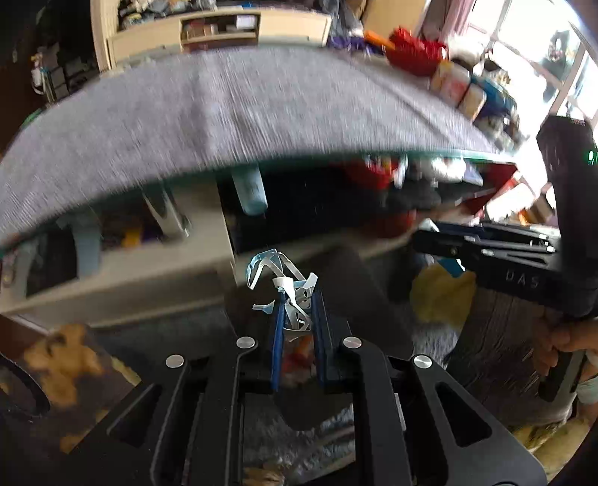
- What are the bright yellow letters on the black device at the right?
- The letters on the black device are not yellow; they are pale grey and read DAS.
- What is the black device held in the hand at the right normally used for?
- Gripping and picking up objects
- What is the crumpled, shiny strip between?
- The gripper's two blue-edged fingertips
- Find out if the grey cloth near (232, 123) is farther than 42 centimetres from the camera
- no
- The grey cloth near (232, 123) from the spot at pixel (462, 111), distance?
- around 56.8 centimetres
